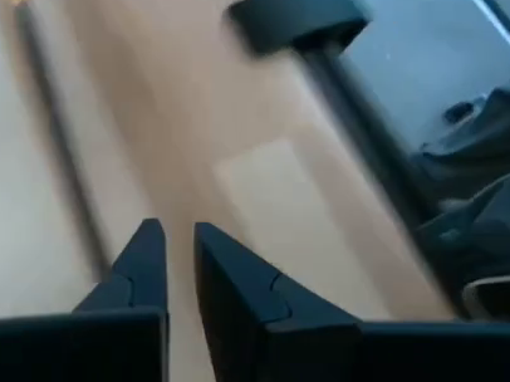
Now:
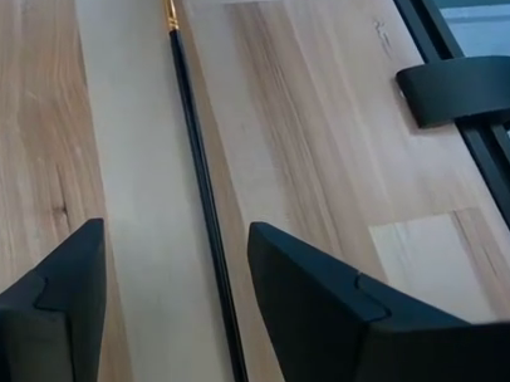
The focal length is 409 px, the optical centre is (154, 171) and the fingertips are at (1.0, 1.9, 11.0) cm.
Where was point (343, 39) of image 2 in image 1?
out of view
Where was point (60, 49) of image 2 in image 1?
out of view
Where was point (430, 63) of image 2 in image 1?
out of view
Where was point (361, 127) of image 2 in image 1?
[196, 67]
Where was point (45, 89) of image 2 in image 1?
out of view
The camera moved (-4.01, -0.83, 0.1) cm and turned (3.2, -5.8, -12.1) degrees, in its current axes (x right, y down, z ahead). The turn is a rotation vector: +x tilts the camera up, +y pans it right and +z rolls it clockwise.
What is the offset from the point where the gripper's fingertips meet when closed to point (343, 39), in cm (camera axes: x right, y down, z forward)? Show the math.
In image 1: out of view, so can't triangulate
Depth by eye ≈ 17.2 cm
Right of the camera = (x − centre x) × depth ÷ focal length = (343 − 154) × 17.2 ÷ 409 = 7.9 cm
Down from the camera = (y − centre y) × depth ÷ focal length = (39 − 171) × 17.2 ÷ 409 = -5.6 cm
From the fingertips = (right, down, depth) − fingertips = (7.9, -5.6, 17.2) − (1.0, 1.9, 11.0) = (6.9, -7.5, 6.2) cm
If I closed now, would that point be between the fingertips? no
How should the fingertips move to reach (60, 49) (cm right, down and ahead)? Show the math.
In image 1: out of view, so can't triangulate
Depth by eye ≈ 15.4 cm
Right of the camera = (x − centre x) × depth ÷ focal length = (60 − 154) × 15.4 ÷ 409 = -3.5 cm
Down from the camera = (y − centre y) × depth ÷ focal length = (49 − 171) × 15.4 ÷ 409 = -4.6 cm
From the fingertips = (right, down, depth) − fingertips = (-3.5, -4.6, 15.4) − (1.0, 1.9, 11.0) = (-4.5, -6.5, 4.4) cm
If I closed now, would that point be between the fingertips? no
